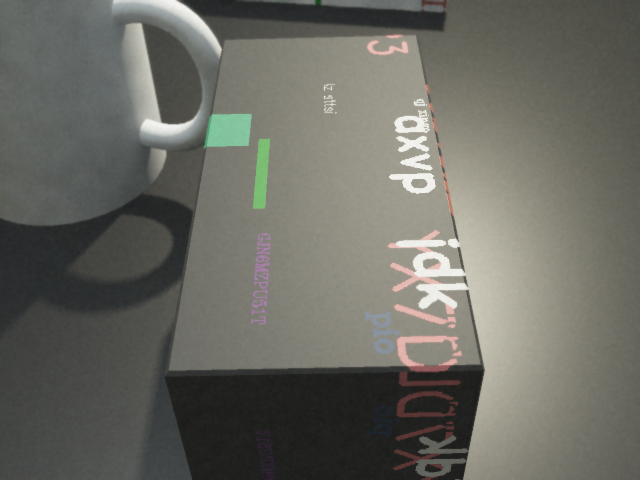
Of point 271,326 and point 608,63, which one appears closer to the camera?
point 271,326

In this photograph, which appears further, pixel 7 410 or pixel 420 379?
pixel 7 410

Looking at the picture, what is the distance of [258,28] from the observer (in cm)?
39.5

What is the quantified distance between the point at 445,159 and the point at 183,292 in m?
0.175

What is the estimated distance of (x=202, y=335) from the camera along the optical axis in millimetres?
153

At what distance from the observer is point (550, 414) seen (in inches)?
8.75

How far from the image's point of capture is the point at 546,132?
323mm

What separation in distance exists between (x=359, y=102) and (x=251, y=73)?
3.5 cm

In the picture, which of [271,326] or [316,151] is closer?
[271,326]

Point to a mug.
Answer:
(88, 104)

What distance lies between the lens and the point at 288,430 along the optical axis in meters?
0.160

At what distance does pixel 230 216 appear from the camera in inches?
7.04

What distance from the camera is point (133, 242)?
0.918ft

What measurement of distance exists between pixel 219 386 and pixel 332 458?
0.034 metres

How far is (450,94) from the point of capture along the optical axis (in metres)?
0.346

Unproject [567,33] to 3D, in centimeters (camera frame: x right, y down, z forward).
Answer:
(12.3, -10.3, 38.3)

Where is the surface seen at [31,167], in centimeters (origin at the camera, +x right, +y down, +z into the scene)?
(-10.1, -2.5, 26.9)

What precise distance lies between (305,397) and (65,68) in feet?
0.501
